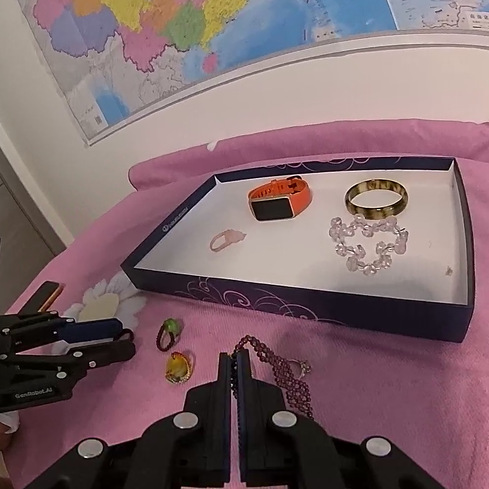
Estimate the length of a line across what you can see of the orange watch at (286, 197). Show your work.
Physical size ~ 6.3 cm
Opposite edges: (249, 203), (311, 194)
Size in pixels = sqrt((311 - 249)**2 + (203 - 194)**2) = 63 px
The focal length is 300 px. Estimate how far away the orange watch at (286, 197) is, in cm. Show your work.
Depth = focal length * physical size / size in pixels = 300 * 6.3 / 63 = 30.0 cm
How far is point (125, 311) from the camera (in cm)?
28.5
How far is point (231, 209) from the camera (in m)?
0.351
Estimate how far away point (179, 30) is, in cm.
33.9
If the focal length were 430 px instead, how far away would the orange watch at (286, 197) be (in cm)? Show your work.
Depth = focal length * physical size / size in pixels = 430 * 6.3 / 63 = 43.0 cm
